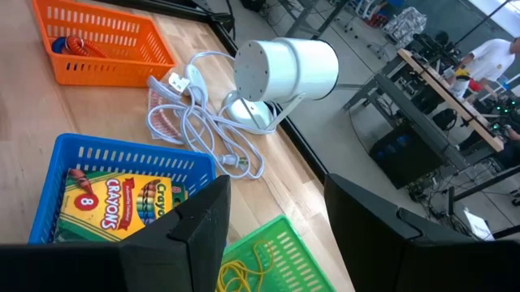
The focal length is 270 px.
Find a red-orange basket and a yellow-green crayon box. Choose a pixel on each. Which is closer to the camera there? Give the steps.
Red-orange basket: pixel (123, 32), depth ~ 40.9 cm
Yellow-green crayon box: pixel (114, 202), depth ~ 24.7 cm
Depths: 24.7 < 40.9
Answer: yellow-green crayon box
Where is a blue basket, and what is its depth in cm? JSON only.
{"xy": [82, 152], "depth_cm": 25.1}
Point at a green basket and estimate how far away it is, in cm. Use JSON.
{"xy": [295, 276], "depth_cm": 32.0}
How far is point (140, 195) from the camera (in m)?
0.265
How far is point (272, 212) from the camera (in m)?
0.394
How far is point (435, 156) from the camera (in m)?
2.282
